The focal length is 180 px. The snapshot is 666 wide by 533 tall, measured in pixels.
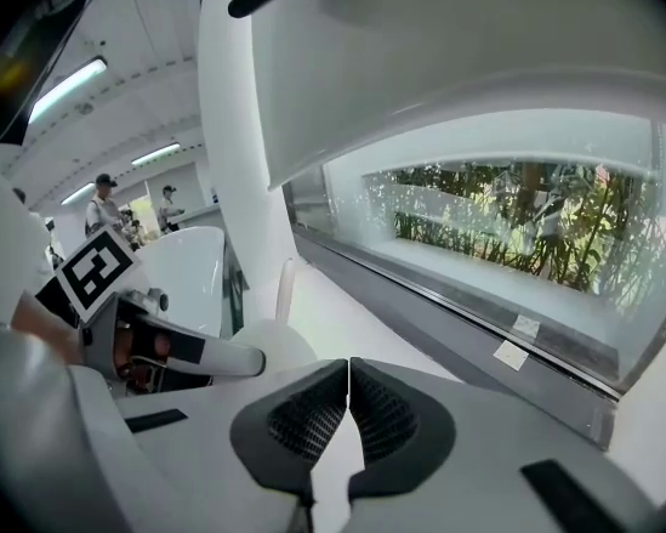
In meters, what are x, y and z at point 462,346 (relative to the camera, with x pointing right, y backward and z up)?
(0.179, -0.209, -0.113)

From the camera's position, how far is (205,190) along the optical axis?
4.712 m

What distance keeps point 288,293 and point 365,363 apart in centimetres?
21.2

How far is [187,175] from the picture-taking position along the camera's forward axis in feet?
14.427

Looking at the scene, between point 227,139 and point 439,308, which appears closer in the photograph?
point 439,308

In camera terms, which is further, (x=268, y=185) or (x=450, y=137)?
(x=268, y=185)

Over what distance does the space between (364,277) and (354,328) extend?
136 millimetres

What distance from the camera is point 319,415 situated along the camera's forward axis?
2.98 inches

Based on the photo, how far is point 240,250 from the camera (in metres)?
0.614

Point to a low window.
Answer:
(527,228)

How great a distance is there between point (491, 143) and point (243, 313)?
2.362 feet

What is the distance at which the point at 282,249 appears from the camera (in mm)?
658

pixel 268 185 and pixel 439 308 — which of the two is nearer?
pixel 439 308

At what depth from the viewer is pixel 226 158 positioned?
0.501 m

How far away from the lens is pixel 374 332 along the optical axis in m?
0.338

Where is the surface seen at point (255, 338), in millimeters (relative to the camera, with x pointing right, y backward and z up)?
(-77, -169, -70)

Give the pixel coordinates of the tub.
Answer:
[187, 265]

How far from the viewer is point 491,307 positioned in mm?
251

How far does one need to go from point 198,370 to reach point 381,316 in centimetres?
31.3
